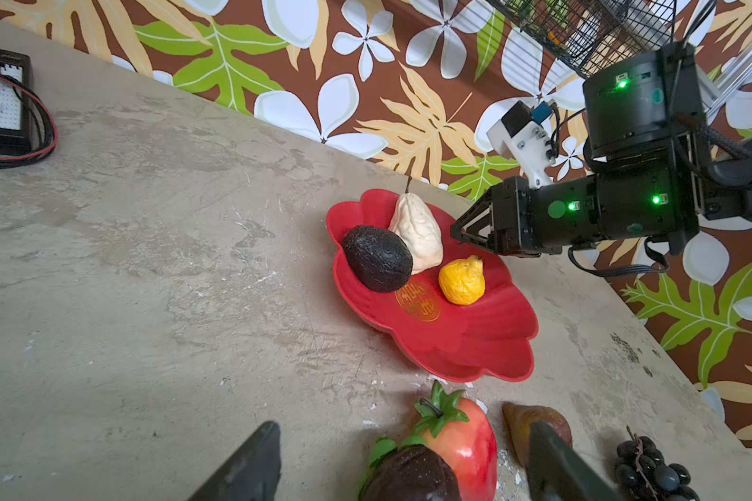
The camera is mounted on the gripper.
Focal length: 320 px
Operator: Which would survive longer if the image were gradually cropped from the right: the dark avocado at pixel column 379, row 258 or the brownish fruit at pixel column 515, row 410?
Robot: The dark avocado.
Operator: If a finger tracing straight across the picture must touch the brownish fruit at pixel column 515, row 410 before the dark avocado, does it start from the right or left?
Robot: Right.
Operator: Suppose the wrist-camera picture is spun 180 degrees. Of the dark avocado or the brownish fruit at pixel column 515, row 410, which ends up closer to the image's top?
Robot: The brownish fruit.
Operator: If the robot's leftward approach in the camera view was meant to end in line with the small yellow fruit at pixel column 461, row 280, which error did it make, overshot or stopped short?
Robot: Overshot.
